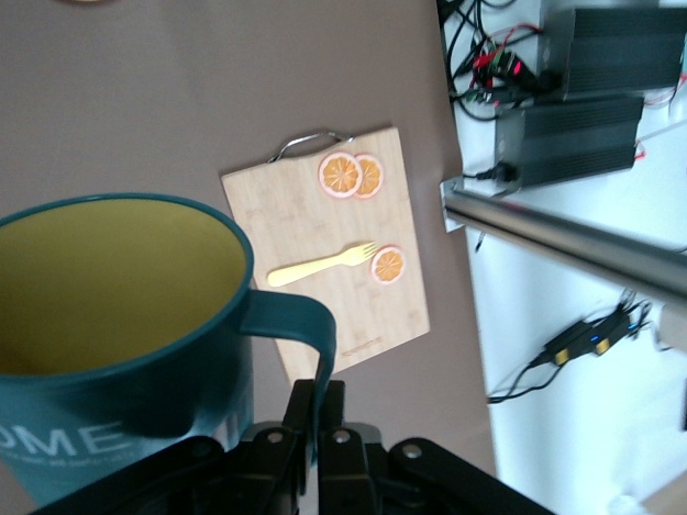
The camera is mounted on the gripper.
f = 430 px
(1) How far off is the spot at (x=15, y=254) from whoever took this picture? Roughly is fine.
Solution: About 14cm.
(2) Which of these is closer to the viewer: the spot at (x=518, y=356) or the spot at (x=43, y=430)?
Solution: The spot at (x=43, y=430).
(3) Along the viewing direction, how far away is the spot at (x=350, y=37)? Roughly is fine.
Solution: About 52cm.
(4) What's the distance to the spot at (x=505, y=358) from the camera position? Roughly is fine.
Solution: About 82cm.
